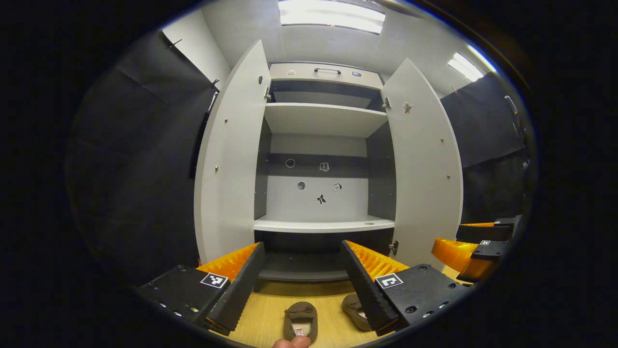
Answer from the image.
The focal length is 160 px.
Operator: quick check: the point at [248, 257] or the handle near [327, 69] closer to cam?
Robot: the point at [248, 257]
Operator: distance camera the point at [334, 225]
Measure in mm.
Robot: 451 mm
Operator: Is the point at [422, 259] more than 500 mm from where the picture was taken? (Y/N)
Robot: N
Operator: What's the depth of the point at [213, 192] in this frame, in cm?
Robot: 20.4 cm
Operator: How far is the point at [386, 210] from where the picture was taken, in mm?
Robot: 525 mm
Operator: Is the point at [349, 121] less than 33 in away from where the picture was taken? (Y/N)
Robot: Y
